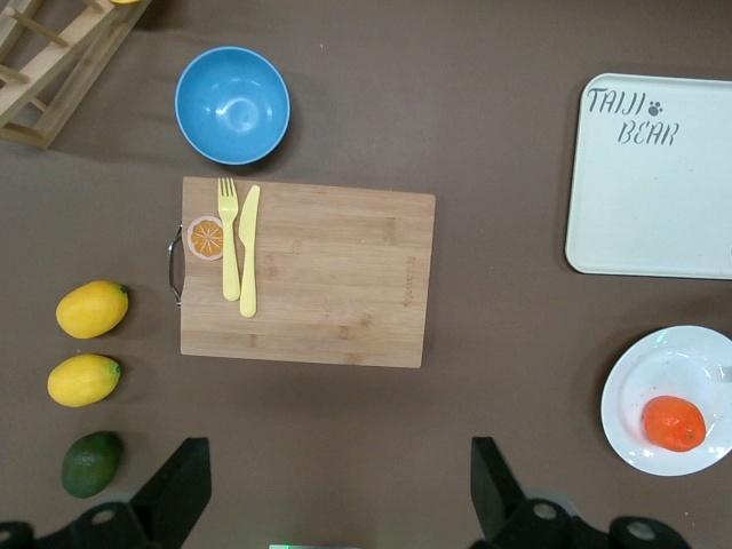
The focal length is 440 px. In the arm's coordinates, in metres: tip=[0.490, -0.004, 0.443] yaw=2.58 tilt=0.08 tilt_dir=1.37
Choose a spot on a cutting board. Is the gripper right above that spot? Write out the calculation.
Cutting board: at (344, 252)
Where the gripper would land: (352, 272)
Error right in the picture ≈ -0.010 m
Error up in the picture ≈ 0.028 m
Picture right, in the arm's axes = (cos(yaw), sin(yaw)) = (cos(2.58), sin(2.58)) = (-0.846, 0.533)
Picture up, in the arm's axes = (-sin(yaw), cos(yaw)) = (-0.533, -0.846)
Move = error right · picture right + error up · picture up = -0.010 · (-0.846, 0.533) + 0.028 · (-0.533, -0.846) = (-0.006, -0.029) m
Target = tip + move = (0.490, -0.004) + (-0.006, -0.029) = (0.484, -0.033) m
Length of the move = √((-0.006)² + (-0.029)²) = 0.030 m
Lined up (within 0.02 m)? 0.030 ≥ 0.02, so no
